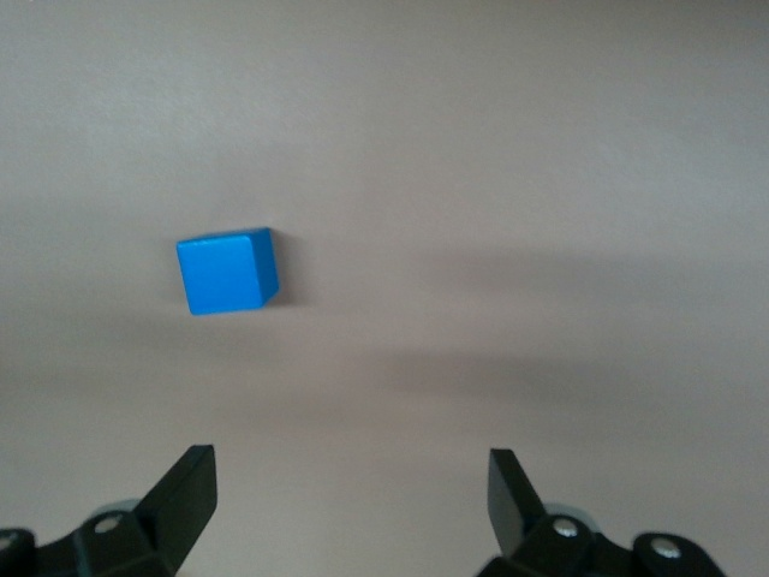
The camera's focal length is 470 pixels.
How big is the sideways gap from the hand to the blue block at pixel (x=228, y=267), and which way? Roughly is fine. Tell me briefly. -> 0.09 meters left, roughly.
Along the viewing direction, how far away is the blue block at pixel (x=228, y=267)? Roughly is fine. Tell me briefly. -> Close to 0.30 meters.
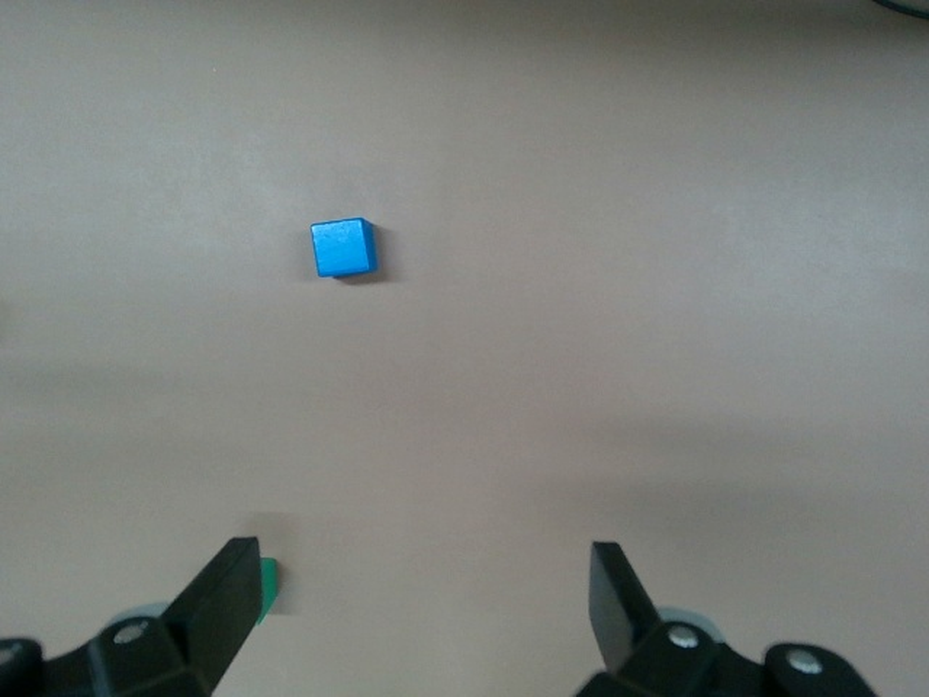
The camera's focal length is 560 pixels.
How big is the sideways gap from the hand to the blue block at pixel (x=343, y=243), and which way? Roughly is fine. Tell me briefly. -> 0.10 meters left, roughly.
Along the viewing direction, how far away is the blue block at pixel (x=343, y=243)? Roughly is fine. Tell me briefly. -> Close to 0.52 meters.
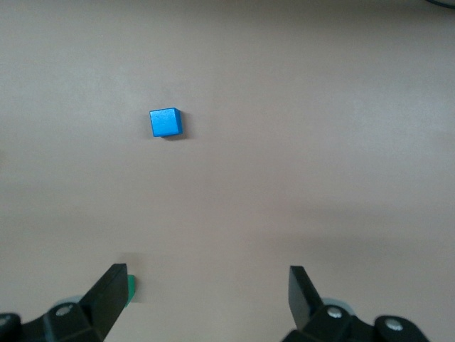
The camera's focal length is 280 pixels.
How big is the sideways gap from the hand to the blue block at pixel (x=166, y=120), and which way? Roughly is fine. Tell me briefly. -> 0.10 meters left, roughly.
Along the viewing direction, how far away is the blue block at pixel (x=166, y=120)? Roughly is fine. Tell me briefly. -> Close to 0.52 meters.
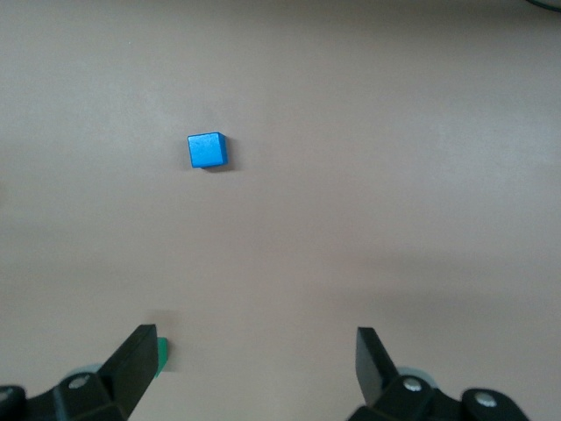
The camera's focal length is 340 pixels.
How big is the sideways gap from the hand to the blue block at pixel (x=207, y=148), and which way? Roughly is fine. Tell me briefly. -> 0.10 meters left, roughly.
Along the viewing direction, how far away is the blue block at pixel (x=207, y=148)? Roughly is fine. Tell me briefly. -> Close to 0.52 meters.
